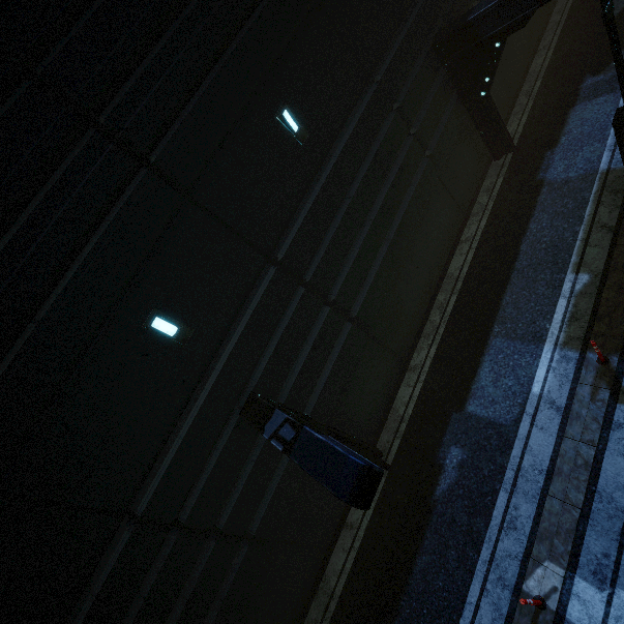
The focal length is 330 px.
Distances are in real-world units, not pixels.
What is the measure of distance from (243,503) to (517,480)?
20.3 feet

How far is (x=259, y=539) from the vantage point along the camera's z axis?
829 cm

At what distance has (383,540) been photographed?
28.8ft

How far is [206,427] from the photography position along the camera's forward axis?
7022 mm

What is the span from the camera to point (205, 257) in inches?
272

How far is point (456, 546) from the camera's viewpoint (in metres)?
7.62

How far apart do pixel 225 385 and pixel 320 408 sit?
282 cm

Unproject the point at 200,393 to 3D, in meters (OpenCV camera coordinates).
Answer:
(-2.38, 1.73, 7.02)

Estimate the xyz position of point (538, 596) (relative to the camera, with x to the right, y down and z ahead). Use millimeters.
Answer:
(4236, 5326, 6331)

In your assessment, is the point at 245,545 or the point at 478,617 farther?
the point at 245,545

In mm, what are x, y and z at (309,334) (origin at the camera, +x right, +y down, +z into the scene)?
(-65, 586, 8609)

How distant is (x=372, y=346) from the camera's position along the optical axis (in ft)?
33.0

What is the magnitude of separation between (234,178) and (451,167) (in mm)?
8303

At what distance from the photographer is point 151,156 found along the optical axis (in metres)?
6.04

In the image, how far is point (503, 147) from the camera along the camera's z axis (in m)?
12.4

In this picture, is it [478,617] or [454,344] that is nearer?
[478,617]

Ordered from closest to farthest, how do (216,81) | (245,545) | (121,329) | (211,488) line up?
(121,329), (216,81), (211,488), (245,545)

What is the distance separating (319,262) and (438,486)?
21.1 feet

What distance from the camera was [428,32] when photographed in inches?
397

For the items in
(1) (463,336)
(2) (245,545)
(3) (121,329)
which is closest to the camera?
(3) (121,329)

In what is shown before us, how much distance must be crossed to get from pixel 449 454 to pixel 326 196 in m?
7.38

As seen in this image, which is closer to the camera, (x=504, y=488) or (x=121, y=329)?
(x=121, y=329)

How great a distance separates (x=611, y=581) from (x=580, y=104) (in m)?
13.5
